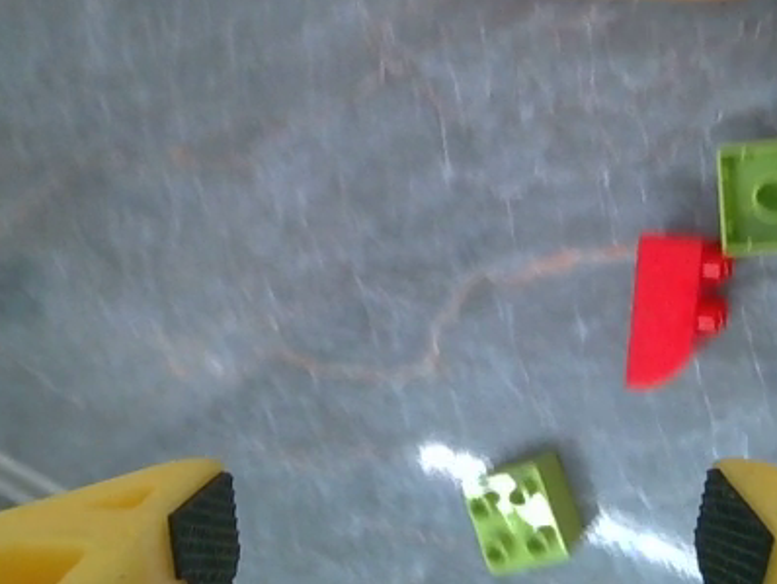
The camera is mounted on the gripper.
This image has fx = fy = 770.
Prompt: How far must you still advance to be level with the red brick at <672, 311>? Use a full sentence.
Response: Counting only the direction the gripper points, the red brick at <672, 311> is ahead of the jaw tips by 12.2 cm.

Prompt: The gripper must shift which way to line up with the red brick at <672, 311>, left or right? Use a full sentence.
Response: From the hand's current position, the red brick at <672, 311> is to the right.

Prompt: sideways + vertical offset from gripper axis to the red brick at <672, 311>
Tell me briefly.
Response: It's 6.2 cm right and 5.5 cm down.

